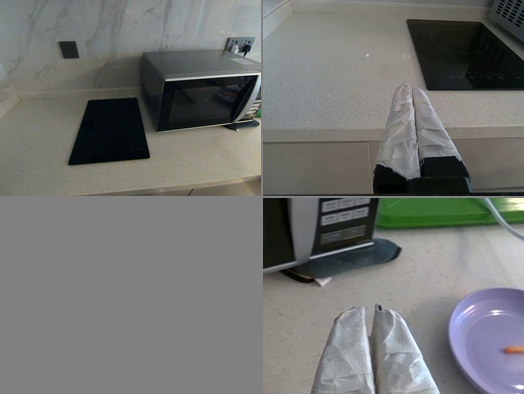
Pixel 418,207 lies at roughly 68.8 cm from the camera.
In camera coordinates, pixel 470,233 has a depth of 68.4 cm.
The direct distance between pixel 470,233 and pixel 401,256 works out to 13.6 cm.
